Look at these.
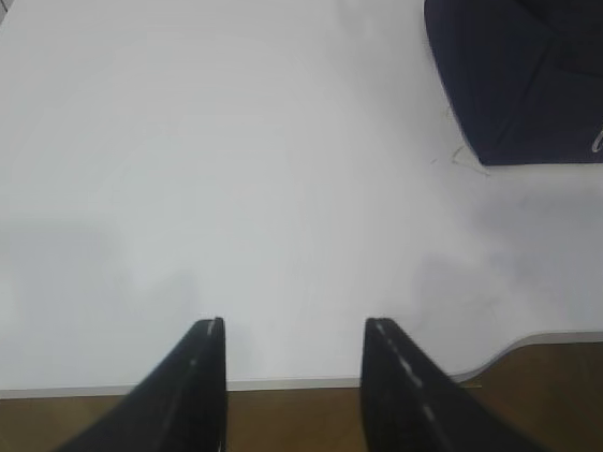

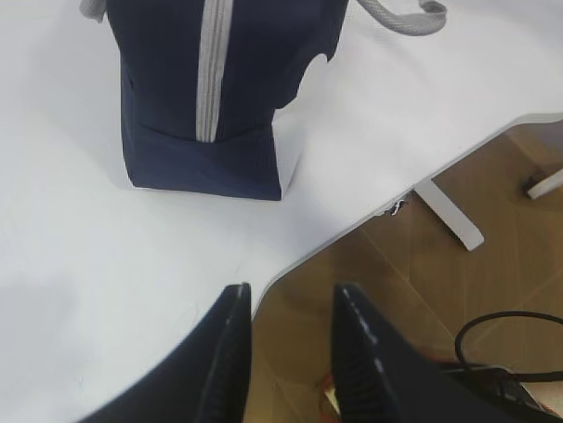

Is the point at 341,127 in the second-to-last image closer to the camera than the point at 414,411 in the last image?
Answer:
no
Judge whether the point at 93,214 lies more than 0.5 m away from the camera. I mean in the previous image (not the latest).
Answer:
no
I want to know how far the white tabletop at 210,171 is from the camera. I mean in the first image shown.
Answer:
0.415 m
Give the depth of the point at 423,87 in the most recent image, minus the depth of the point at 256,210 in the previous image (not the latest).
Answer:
0.103 m
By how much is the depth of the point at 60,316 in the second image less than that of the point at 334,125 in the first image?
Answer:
0.082 m
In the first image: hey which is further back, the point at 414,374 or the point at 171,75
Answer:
the point at 171,75
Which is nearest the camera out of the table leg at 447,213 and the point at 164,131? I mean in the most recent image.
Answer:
the point at 164,131
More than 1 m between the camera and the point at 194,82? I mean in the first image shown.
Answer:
no
